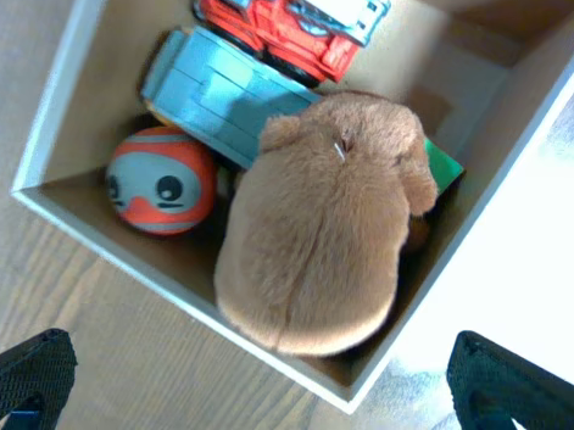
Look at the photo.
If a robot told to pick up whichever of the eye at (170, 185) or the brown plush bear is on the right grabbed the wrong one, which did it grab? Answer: the eye
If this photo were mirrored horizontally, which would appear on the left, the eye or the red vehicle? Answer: the red vehicle
